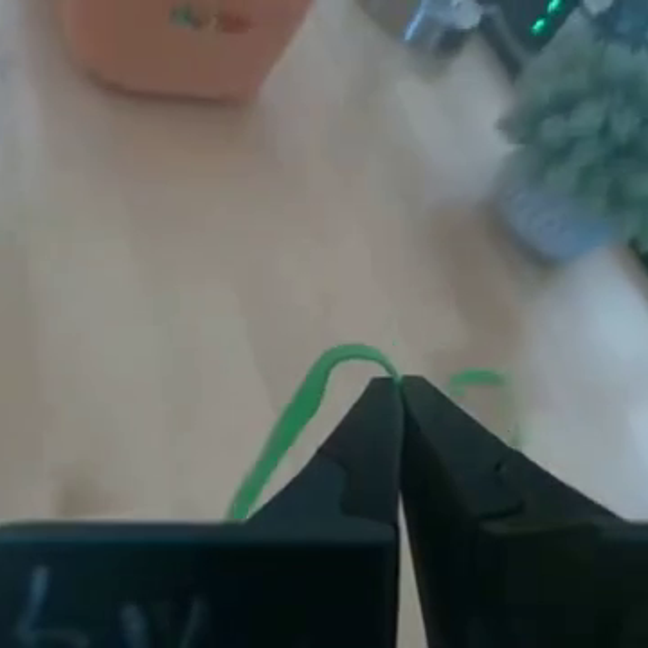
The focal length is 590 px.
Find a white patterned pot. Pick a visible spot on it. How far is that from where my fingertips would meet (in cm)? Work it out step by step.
Where the fingertips would meet: at (393, 426), depth ≈ 10.9 cm
White patterned pot: at (548, 222), depth ≈ 40.4 cm
Forward = object depth - fingertip depth = 40.4 - 10.9 = 29.5 cm
Right of the fingertips ≈ 13.5 cm
Down from the fingertips ≈ -8.9 cm
Total distance = √(forward² + right² + down²) = √(29.5² + 13.5² + (-8.9)²) = 33.6 cm
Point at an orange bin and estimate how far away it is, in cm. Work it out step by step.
Location: (177, 47)
Edges: (71, 49), (283, 49)
Apparent span = 283 - 71 = 212 px
Actual span ≈ 11.9 cm
Depth = focal length × actual span / apparent span = 590 × 11.9 / 212 = 33.1 cm
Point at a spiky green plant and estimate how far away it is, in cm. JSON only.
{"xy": [612, 137], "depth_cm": 35.5}
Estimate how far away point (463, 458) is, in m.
0.075
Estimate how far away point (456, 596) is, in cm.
6.7
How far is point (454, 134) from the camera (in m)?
0.506
